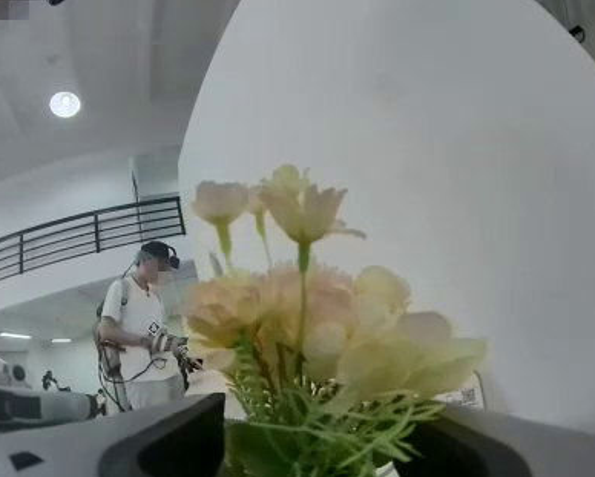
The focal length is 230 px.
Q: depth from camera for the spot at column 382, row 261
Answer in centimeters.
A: 41.2
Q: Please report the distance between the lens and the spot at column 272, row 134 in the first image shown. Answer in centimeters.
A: 71.3
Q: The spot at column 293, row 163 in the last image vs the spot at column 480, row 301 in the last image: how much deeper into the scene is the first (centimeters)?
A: 36.9
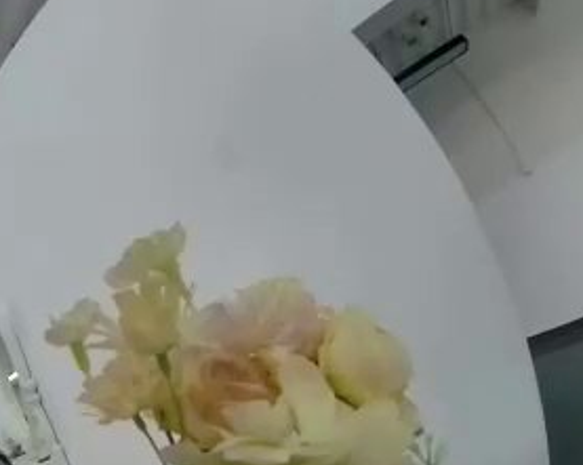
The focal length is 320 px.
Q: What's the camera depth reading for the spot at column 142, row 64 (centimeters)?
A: 61.4
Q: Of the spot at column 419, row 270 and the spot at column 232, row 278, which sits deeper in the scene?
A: spot at column 232, row 278
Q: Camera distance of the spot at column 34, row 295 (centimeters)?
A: 85.8
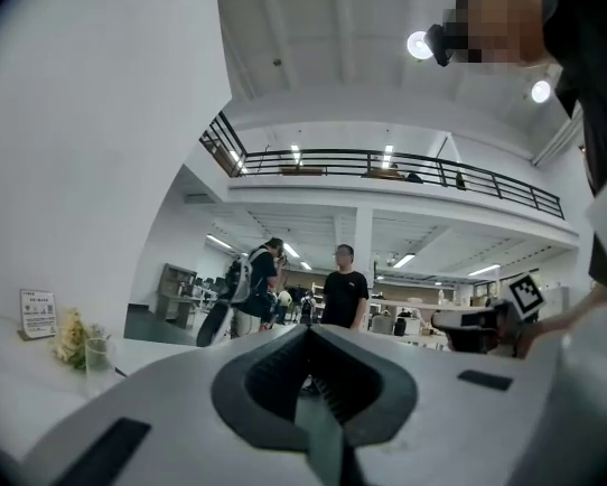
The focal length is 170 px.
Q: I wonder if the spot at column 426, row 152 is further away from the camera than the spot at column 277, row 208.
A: yes
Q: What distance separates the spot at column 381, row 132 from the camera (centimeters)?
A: 478.4
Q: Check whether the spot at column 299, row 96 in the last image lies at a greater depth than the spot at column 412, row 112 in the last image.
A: yes
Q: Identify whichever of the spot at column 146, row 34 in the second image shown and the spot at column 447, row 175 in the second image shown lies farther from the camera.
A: spot at column 146, row 34 in the second image shown
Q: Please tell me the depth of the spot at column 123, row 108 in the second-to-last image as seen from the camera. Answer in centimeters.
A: 63.8
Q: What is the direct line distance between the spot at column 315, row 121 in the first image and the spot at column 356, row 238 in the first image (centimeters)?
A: 28.9
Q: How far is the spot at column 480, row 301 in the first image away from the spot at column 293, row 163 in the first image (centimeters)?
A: 53.5
